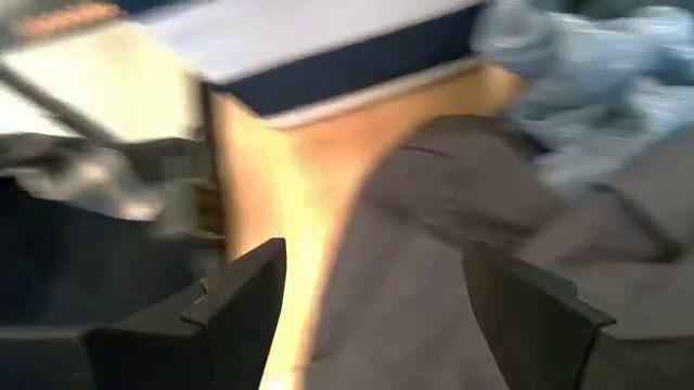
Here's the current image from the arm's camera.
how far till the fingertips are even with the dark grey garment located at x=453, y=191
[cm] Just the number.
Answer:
12.8
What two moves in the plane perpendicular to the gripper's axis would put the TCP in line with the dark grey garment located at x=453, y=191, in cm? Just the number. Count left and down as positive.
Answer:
[-6.1, 2.6]
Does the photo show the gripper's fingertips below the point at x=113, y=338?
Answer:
no
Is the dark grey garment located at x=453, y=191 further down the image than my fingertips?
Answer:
no
